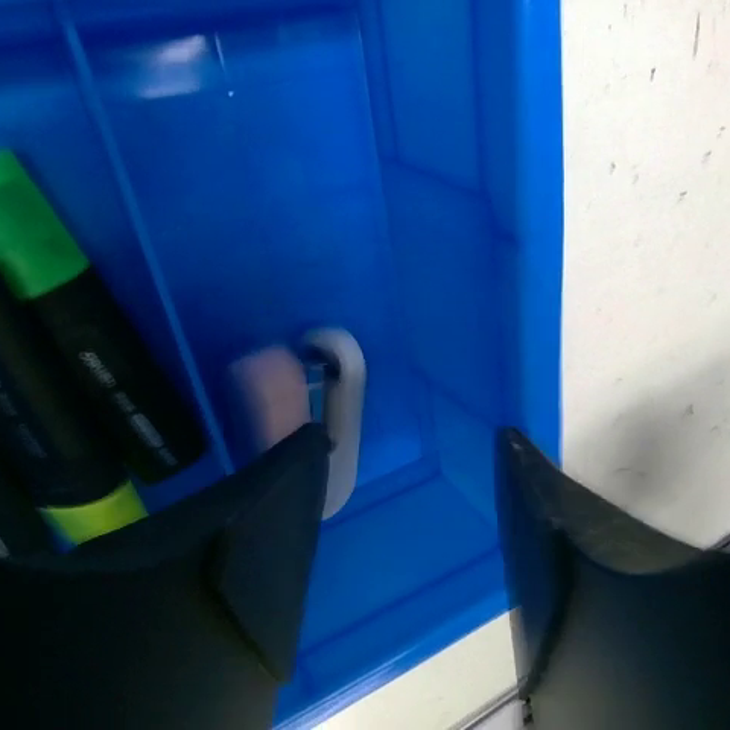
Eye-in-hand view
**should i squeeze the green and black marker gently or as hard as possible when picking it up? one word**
gently

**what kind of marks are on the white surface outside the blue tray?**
it has small dark specks and scuffs scattered over it.

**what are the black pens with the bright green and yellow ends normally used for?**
highlighting text

**Which of the green-capped highlighter at (104, 362) and the blue tray at (522, 228) sits nearer to my fingertips? Return JSON.**
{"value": "blue tray"}

